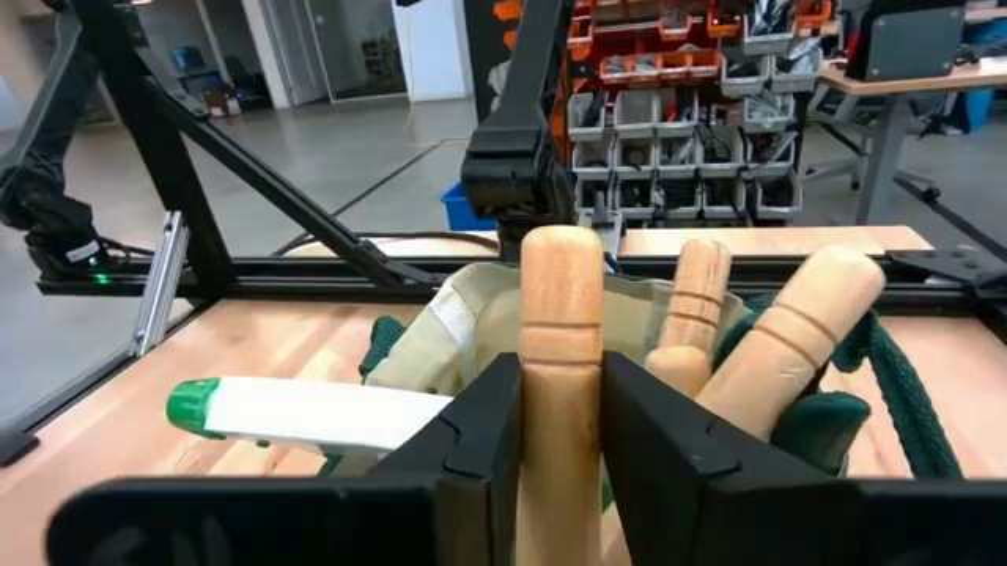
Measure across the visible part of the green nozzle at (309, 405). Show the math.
True span ≈ 1.4 cm
Opposite edges: (305, 442), (312, 381)
Span in the image = √((312 − 305)² + (442 − 381)²) = 61 px
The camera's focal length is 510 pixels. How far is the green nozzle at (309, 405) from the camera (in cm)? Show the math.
Depth = focal length × true span / span in the image = 510 × 1.4 / 61 = 11.7 cm
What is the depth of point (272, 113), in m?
5.92
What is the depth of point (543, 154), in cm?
42.5
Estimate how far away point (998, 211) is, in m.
2.42
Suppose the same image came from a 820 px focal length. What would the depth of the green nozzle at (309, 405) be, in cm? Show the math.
Depth = focal length × true span / span in the image = 820 × 1.4 / 61 = 18.8 cm
